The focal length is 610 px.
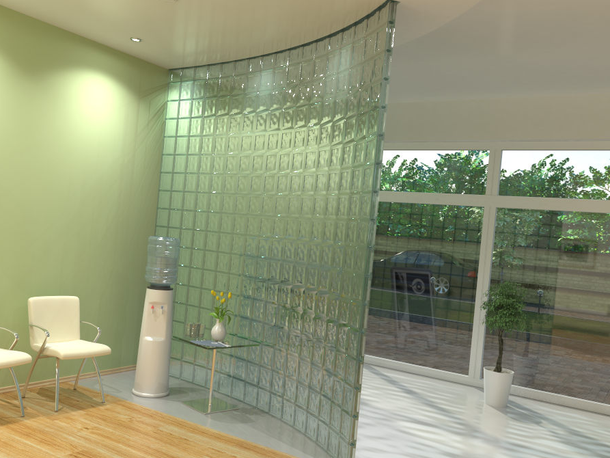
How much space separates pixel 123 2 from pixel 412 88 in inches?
143

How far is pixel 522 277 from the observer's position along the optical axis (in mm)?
7192

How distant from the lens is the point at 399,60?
6186 mm

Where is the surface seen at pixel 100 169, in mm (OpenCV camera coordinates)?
(-2063, -594, 6089)

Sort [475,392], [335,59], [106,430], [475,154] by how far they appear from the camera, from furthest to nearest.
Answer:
[475,154]
[475,392]
[335,59]
[106,430]

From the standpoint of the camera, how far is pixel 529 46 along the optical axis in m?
5.44

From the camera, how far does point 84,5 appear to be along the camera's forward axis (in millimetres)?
4964

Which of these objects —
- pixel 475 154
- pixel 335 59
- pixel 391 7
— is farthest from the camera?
pixel 475 154

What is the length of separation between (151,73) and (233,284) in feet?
8.18

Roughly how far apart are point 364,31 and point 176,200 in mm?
2937

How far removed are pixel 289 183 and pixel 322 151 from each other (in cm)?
52

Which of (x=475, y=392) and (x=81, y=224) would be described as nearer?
(x=81, y=224)

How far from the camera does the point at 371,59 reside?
178 inches

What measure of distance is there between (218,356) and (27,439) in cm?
209

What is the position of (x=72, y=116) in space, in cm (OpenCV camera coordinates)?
(-222, -107, 578)

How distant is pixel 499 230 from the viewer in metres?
7.37

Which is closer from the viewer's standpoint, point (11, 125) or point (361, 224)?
point (361, 224)

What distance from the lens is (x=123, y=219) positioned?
6391 mm

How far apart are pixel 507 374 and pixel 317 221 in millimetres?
2969

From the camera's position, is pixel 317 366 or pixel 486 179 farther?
pixel 486 179

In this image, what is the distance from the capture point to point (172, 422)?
4988mm

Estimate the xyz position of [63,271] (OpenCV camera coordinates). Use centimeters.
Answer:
(-233, 41, 581)

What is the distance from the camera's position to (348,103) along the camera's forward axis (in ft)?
15.8
